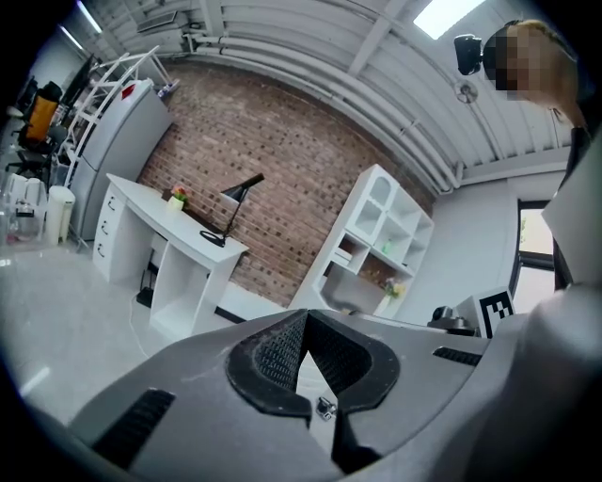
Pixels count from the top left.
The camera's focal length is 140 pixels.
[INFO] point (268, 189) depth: 1202 mm
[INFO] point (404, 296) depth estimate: 1206 mm
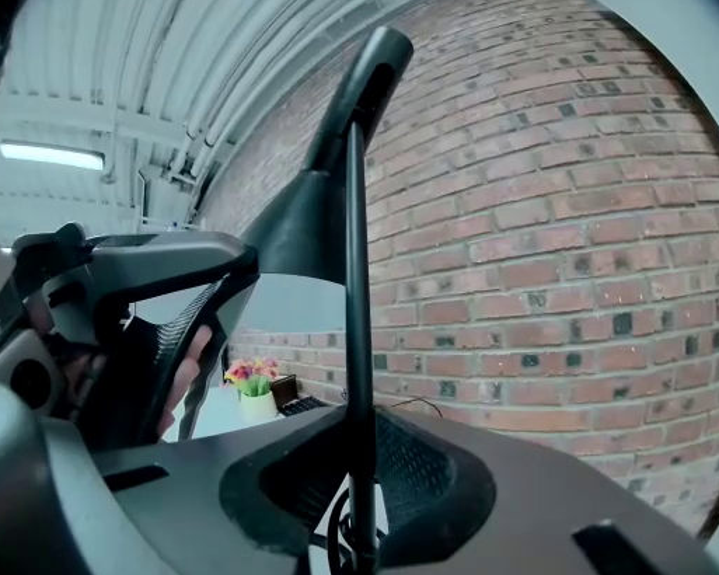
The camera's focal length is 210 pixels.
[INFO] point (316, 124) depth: 809 mm
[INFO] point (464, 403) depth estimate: 380 mm
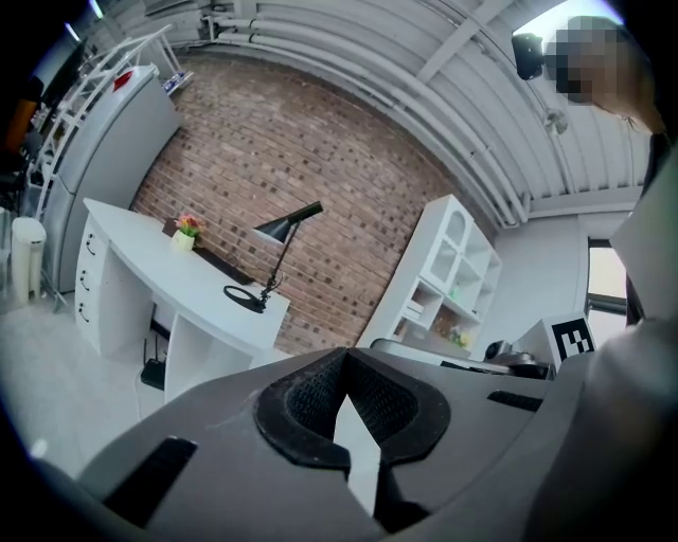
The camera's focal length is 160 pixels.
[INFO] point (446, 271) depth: 966 mm
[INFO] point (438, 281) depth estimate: 920 mm
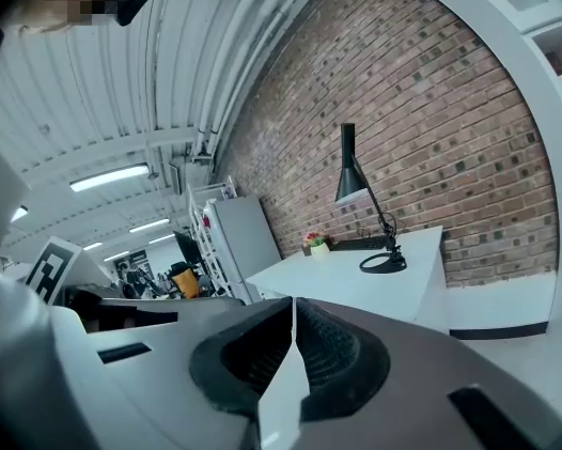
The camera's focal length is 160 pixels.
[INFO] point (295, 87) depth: 983 mm
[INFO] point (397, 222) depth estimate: 747 mm
